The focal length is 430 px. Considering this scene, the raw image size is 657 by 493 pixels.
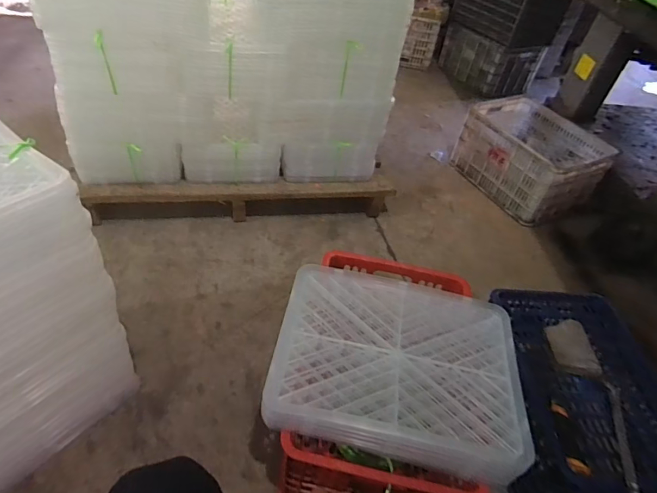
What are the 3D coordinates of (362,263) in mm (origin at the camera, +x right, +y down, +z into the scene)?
(78, 41, 1043)

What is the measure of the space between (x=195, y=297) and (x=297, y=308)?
1.677 ft

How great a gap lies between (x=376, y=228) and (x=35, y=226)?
1100 mm

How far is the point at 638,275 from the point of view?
59.42 inches

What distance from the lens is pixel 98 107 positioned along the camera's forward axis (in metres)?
1.123

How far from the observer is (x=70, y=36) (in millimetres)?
1001

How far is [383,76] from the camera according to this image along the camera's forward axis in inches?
49.22

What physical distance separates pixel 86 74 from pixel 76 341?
2.306ft

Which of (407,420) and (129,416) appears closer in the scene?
(407,420)

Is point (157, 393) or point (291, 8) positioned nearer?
point (157, 393)

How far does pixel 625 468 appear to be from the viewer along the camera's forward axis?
82.1 centimetres

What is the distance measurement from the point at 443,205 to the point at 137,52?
115.4 cm

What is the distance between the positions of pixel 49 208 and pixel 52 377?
1.220 ft

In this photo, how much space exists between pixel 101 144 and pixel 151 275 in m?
0.402

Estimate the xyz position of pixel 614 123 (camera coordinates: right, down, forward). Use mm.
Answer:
(1153, -499, 1823)

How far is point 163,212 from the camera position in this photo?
1.395 m

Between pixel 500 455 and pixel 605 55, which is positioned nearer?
pixel 500 455

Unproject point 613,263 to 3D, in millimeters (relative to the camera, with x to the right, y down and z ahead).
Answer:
(998, 62, 1579)

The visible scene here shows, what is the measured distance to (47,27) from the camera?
0.986 meters

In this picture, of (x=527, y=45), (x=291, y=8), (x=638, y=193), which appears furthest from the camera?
(x=527, y=45)

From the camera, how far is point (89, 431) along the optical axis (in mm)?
900

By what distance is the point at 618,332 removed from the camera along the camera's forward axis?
44.26 inches

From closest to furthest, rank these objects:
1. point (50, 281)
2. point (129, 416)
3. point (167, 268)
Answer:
point (50, 281) < point (129, 416) < point (167, 268)
